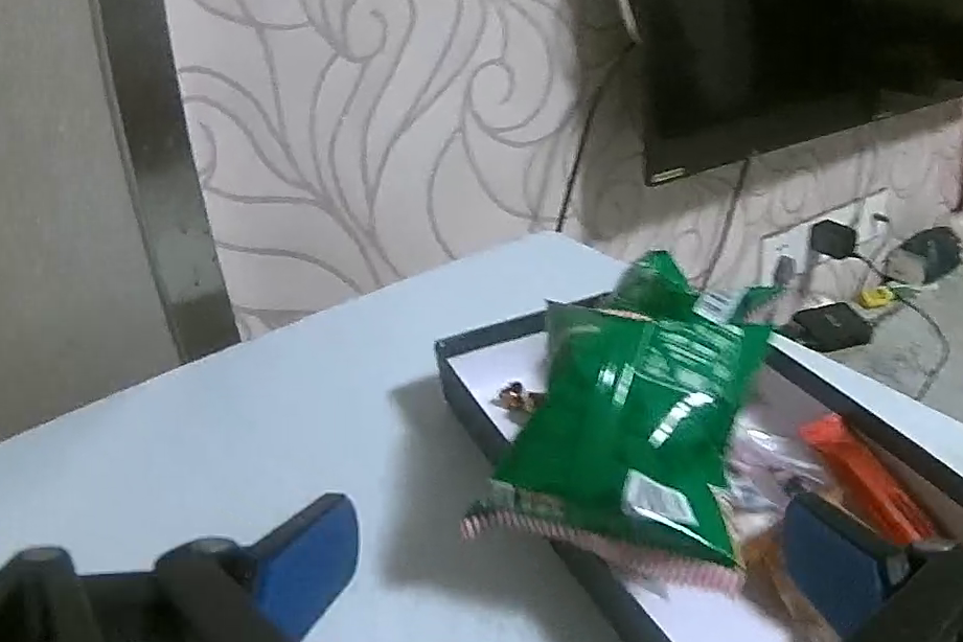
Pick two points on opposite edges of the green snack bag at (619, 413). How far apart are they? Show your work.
True span ≈ 10.1 cm
Edge pixels: (601, 554), (632, 313)
Span in the image = √((632 - 601)² + (554 - 313)²) = 243 px
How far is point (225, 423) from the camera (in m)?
0.47
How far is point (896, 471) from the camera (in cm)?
36.3
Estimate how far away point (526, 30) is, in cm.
74.6
